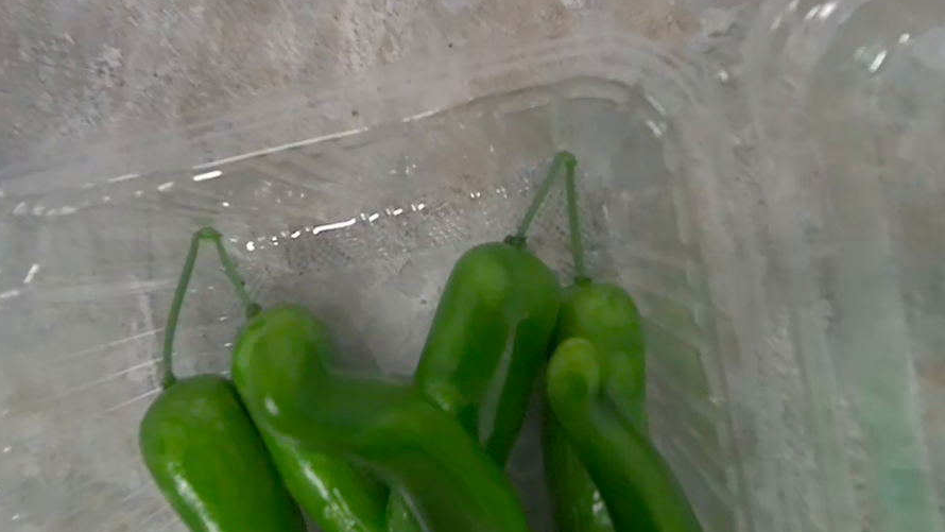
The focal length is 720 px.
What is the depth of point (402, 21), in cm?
17.1
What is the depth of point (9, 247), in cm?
18.2
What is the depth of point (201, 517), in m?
0.14
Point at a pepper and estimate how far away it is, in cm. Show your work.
Location: (202, 444)
Edges: (156, 483), (265, 450)
Apparent span = sqrt((265 - 156)^2 + (483 - 450)^2) = 114 px
Real span ≈ 2.2 cm
Distance from the camera = focal length * real span / apparent span = 720 * 2.2 / 114 = 13.9 cm
